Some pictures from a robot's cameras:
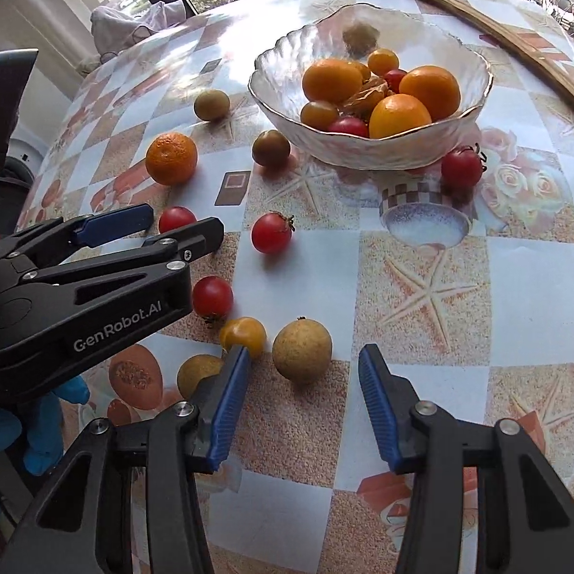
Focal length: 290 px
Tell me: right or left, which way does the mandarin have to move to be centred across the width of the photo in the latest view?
right
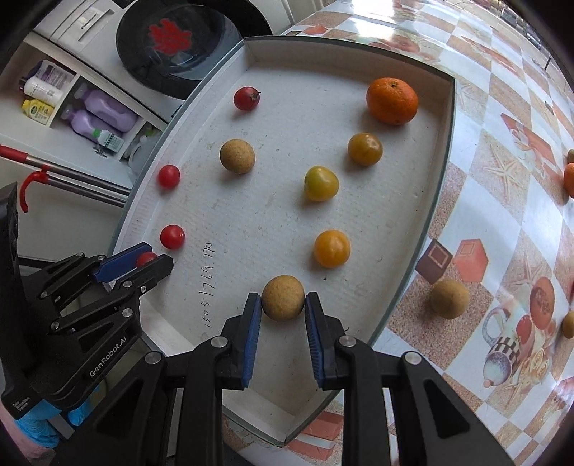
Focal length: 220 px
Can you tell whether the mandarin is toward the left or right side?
right
